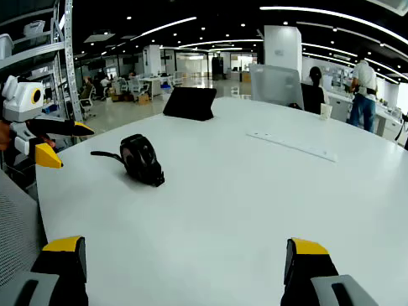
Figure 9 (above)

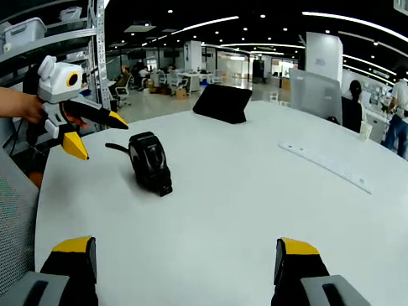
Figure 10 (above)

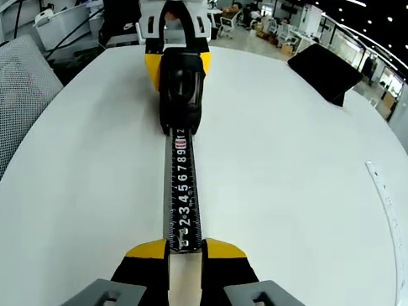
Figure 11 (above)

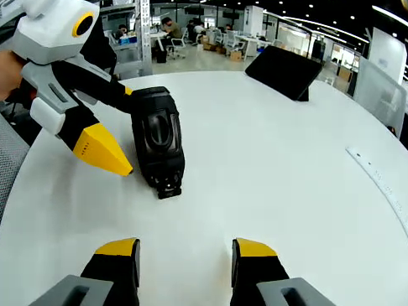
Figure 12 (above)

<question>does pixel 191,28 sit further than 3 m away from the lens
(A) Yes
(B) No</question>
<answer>A</answer>
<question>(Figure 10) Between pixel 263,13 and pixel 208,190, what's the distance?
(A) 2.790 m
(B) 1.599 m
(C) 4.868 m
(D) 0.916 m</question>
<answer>C</answer>
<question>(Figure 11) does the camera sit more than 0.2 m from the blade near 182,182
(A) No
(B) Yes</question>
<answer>A</answer>
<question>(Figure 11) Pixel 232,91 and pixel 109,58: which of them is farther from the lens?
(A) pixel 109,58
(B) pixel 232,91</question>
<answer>A</answer>
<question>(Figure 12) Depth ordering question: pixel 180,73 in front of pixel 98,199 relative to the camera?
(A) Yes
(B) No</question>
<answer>B</answer>
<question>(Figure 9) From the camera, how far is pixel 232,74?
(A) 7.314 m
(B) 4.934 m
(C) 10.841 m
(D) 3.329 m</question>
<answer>B</answer>
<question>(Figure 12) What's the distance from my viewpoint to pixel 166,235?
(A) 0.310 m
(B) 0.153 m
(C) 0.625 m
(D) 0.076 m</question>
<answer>B</answer>
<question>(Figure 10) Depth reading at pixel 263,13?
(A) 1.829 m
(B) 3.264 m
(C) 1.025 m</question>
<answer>B</answer>
